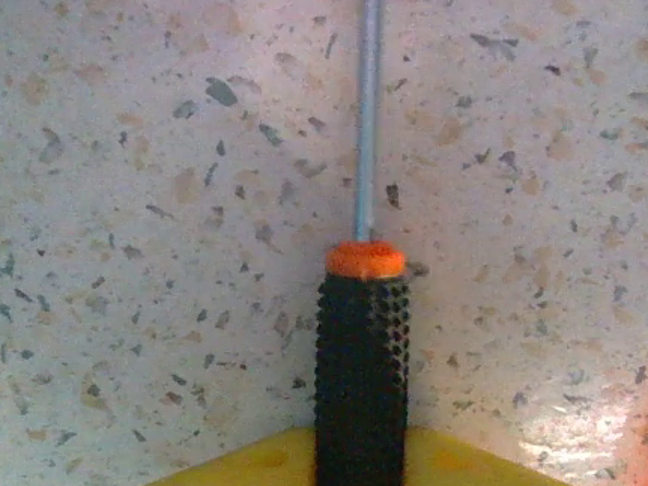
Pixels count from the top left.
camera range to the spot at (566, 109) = 8.3 cm
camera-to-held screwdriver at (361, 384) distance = 7.9 cm
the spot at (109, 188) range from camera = 9.0 cm
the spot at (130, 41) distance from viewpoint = 8.6 cm
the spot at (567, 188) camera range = 8.5 cm
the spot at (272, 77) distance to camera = 8.6 cm
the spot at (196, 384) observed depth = 9.3 cm
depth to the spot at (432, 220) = 8.7 cm
